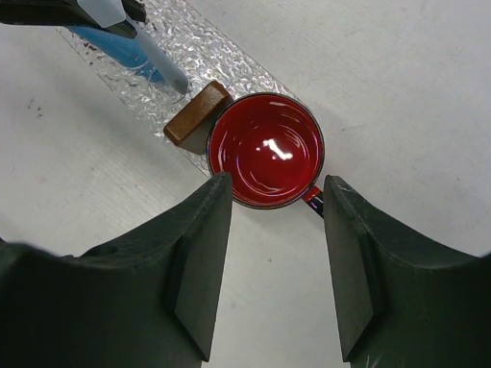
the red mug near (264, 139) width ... 9 centimetres
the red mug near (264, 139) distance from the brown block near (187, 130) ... 8 centimetres
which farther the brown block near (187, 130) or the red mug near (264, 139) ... the red mug
